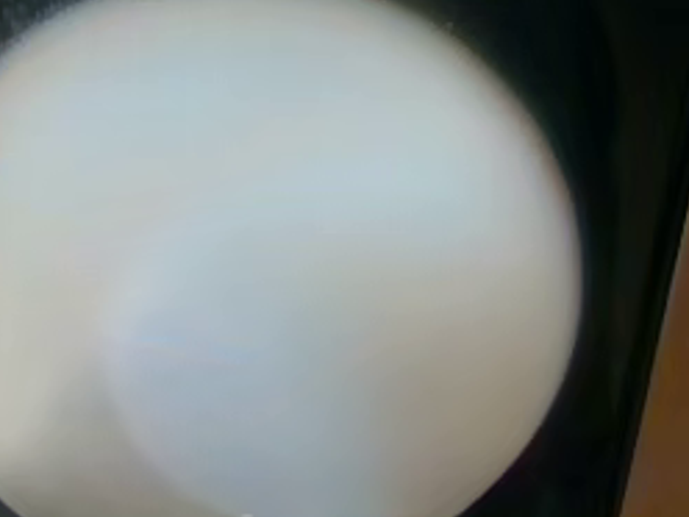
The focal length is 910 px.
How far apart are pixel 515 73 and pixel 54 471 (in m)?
0.050

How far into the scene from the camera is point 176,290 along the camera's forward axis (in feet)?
0.233

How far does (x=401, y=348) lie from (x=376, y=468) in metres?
0.012

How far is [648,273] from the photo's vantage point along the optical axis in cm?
7.7

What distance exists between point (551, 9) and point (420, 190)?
0.016 meters

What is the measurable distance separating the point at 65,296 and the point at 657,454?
0.389 metres

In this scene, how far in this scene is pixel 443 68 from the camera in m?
0.069

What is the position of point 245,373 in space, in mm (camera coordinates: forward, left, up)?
(74, 8, -10)

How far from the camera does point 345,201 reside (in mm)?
70

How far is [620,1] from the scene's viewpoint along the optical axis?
0.070 meters

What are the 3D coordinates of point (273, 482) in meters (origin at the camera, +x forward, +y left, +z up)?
(0.079, 0.006, -0.020)

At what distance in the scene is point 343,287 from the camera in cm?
7.3

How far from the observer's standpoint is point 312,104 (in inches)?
2.66

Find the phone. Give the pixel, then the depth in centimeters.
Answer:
[240,359], 7.4 centimeters

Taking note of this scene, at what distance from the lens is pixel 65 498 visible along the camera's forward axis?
7.7cm
